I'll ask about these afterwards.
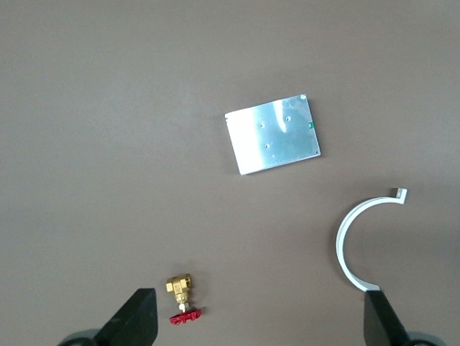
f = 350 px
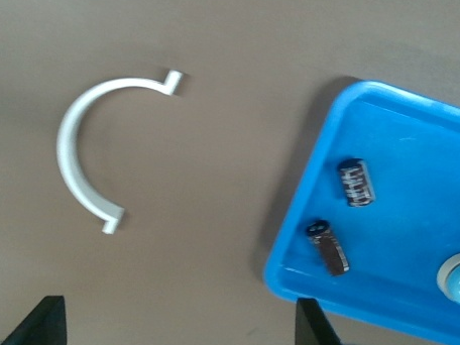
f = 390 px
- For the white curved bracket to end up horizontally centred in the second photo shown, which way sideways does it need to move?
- right
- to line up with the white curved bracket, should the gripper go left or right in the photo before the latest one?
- right
